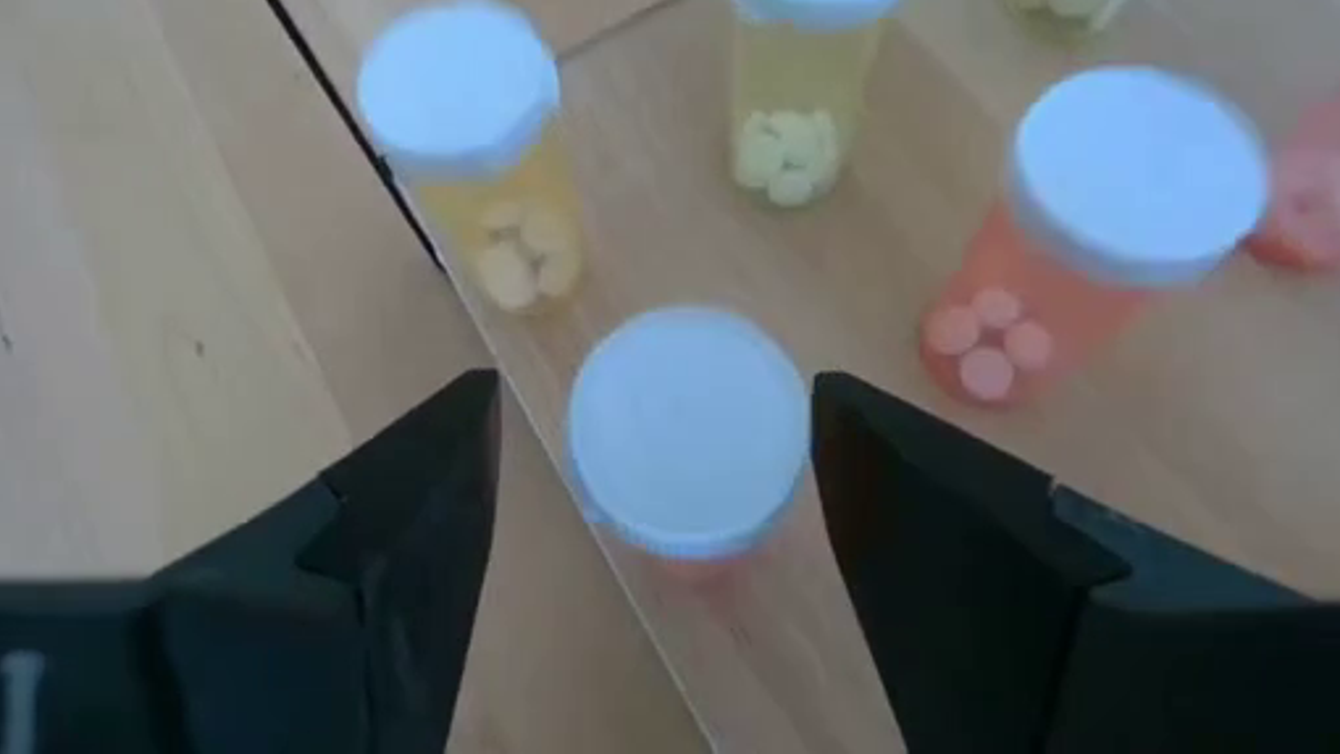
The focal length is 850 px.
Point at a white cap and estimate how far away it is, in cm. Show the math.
Pixel: (692, 403)
Opposite edges: (688, 308), (688, 558)
Apparent size = 558 - 308 = 250 px
Actual size: about 2.6 cm
Depth = focal length * actual size / apparent size = 850 * 2.6 / 250 = 8.8 cm
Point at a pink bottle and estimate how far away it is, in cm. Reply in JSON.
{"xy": [1128, 206], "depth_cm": 9.3}
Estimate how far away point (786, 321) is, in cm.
15.4
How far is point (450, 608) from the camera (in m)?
0.080
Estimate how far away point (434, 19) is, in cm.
11.7
